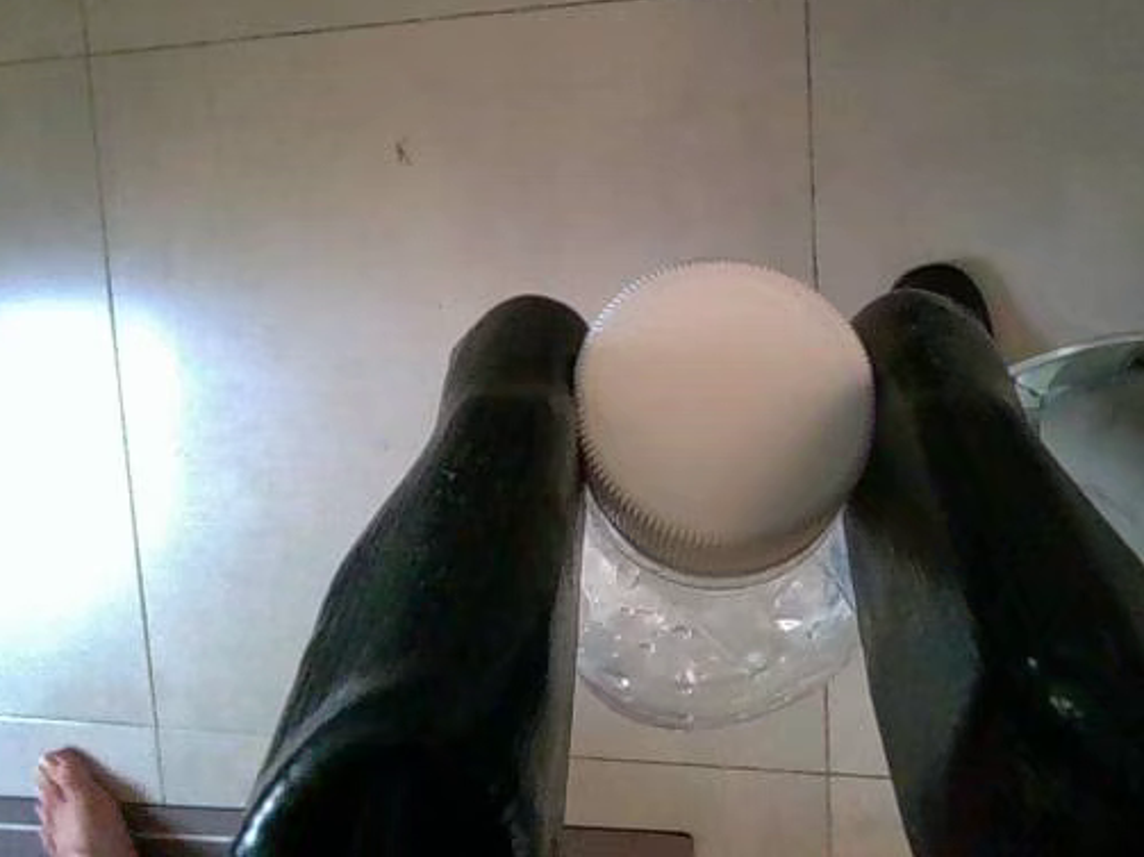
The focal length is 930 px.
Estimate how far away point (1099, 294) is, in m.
0.63
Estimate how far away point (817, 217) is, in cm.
64.9
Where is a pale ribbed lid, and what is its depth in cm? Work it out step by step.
Location: (726, 403)
Edge pixels: (724, 262), (724, 573)
Size in the image = 573 - 262 = 311 px
Real size: about 3.0 cm
Depth = focal length * real size / size in the image = 930 * 3.0 / 311 = 9.0 cm
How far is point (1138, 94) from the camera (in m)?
0.61
